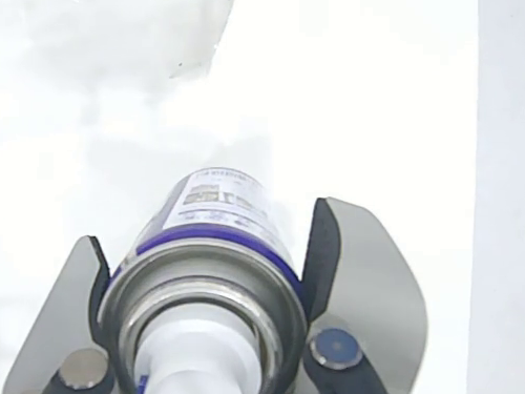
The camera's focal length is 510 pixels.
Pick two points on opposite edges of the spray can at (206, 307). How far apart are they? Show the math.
Actual size ≈ 3.8 cm
Opposite edges: (108, 343), (296, 276)
Size in the image = sqrt((296 - 108)^2 + (343 - 276)^2) = 200 px
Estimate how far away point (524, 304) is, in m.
0.84
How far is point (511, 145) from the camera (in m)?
0.81
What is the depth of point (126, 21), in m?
0.20
